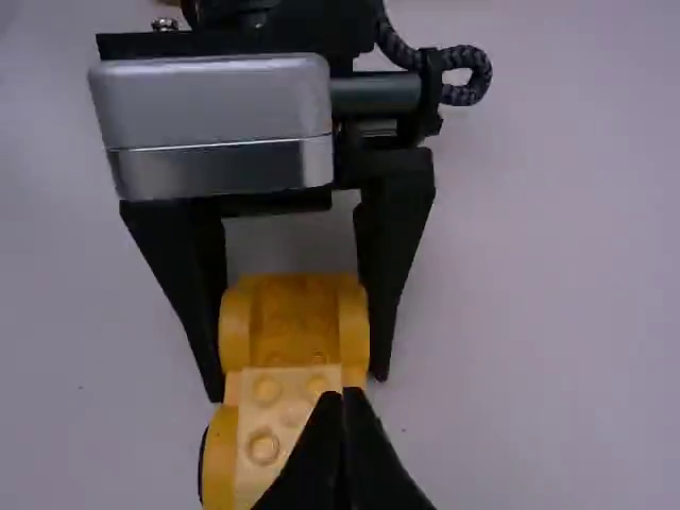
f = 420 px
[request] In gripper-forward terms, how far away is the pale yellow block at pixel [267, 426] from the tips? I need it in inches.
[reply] 1.0 inches ahead.
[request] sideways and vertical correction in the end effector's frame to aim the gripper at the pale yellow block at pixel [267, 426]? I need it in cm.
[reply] The gripper should go 2.5 centimeters to the left and 3.3 centimeters down.
